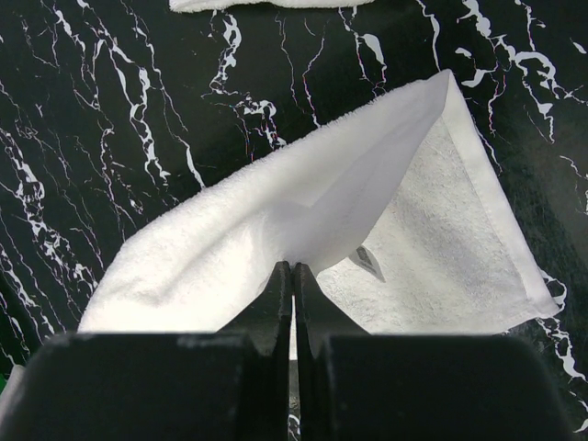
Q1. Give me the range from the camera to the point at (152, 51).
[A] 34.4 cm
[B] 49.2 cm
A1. A

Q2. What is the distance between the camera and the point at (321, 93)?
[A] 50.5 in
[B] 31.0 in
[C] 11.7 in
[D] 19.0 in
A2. C

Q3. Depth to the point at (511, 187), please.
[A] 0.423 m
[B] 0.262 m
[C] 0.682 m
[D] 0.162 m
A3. B

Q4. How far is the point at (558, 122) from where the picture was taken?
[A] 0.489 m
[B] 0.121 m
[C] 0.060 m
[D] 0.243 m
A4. D

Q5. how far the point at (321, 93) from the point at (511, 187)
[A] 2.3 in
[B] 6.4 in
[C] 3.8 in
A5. B

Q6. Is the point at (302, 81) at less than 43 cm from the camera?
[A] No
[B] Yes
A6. B

